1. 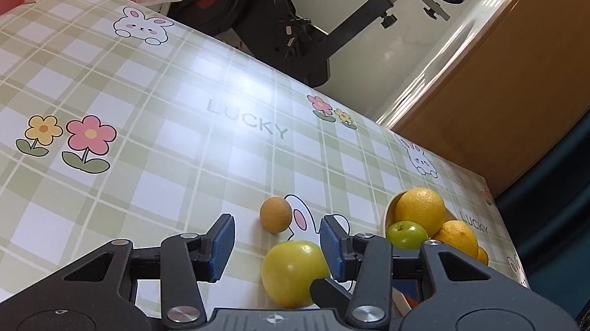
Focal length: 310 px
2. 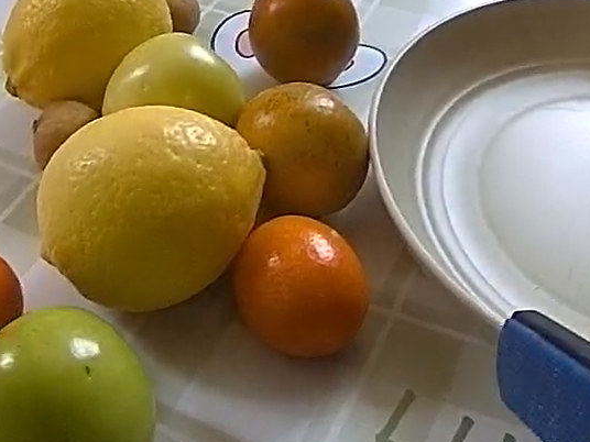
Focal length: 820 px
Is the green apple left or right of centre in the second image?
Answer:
left
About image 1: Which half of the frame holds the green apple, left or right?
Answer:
right
